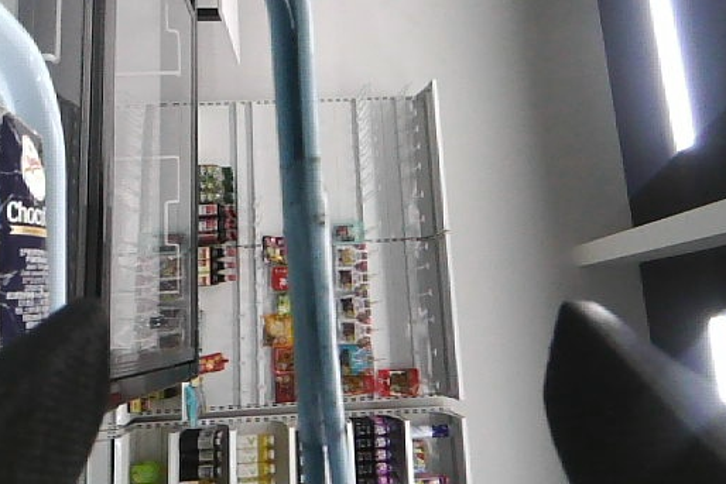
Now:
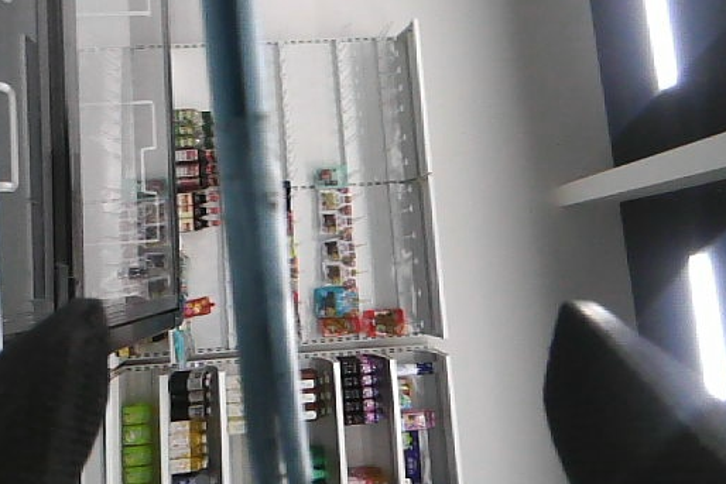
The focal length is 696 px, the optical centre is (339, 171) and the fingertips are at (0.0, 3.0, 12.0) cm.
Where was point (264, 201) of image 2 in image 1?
[316, 220]
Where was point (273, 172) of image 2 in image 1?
[322, 200]
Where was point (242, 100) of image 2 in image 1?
[301, 147]
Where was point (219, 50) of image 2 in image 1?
[284, 104]
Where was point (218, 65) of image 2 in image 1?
[283, 117]
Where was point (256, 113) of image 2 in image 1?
[312, 156]
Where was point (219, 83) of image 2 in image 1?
[283, 132]
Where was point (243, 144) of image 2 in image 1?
[301, 180]
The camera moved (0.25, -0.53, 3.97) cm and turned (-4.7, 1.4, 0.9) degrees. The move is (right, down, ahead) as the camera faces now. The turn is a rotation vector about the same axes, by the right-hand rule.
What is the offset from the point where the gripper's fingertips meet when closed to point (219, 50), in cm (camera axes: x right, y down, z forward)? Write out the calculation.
Match in image 1: (284, 104)
Lens distortion: small
Corrected for the turn = (284, 104) rotated by (4.7, -1.4, -0.9) degrees = (265, 47)
Disparity in x = 265 − 219 = 46 px
Pixels from centre = 265 − 339 = -74 px
Depth = (focal length × move right − pixels from centre × move ahead) ÷ disparity = (696 × 0.25 − (-74) × 3.97) ÷ 46 = (174 − (-293.78)) ÷ 46 = 467.78 ÷ 46 = 10.2 cm
Right of the camera = (x − centre x) × depth ÷ focal length = (219 − 339) × 10.2 ÷ 696 = -1.8 cm
Down from the camera = (y − centre y) × depth ÷ focal length = (50 − 171) × 10.2 ÷ 696 = -1.8 cm
From the fingertips = (right, down, depth) − fingertips = (-1.8, -1.8, 10.2) − (0.0, 3.0, 12.0) = (-1.8, -4.8, -1.8) cm
Is that point where the fingertips would close? no
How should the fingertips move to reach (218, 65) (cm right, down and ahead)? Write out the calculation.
Match in image 1: (283, 117)
Lens distortion: small
Corrected for the turn = (283, 117) rotated by (4.7, -1.4, -0.9) degrees = (264, 60)
Disparity in x = 264 − 218 = 46 px
Pixels from centre = 264 − 339 = -75 px
Depth = (focal length × move right − pixels from centre × move ahead) ÷ disparity = (696 × 0.25 − (-75) × 3.97) ÷ 46 = (174 − (-297.75)) ÷ 46 = 471.75 ÷ 46 = 10.3 cm
Right of the camera = (x − centre x) × depth ÷ focal length = (218 − 339) × 10.3 ÷ 696 = -1.8 cm
Down from the camera = (y − centre y) × depth ÷ focal length = (65 − 171) × 10.3 ÷ 696 = -1.6 cm
From the fingertips = (right, down, depth) − fingertips = (-1.8, -1.6, 10.3) − (0.0, 3.0, 12.0) = (-1.8, -4.6, -1.7) cm
Is that point where the fingertips would close? no
